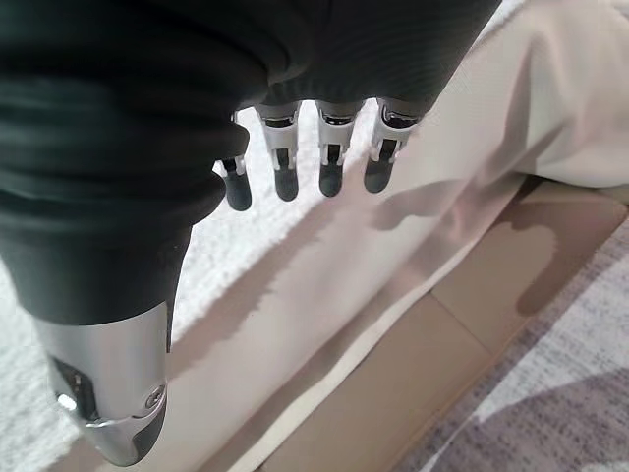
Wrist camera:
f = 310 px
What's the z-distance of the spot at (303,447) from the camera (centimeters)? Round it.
about 32 centimeters
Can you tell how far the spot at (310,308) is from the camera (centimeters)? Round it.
about 27 centimeters
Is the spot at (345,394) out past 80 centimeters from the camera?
no
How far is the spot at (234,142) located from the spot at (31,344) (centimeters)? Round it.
about 22 centimeters
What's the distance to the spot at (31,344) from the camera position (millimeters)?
about 196 millimeters
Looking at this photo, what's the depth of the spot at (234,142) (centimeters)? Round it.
about 6 centimeters
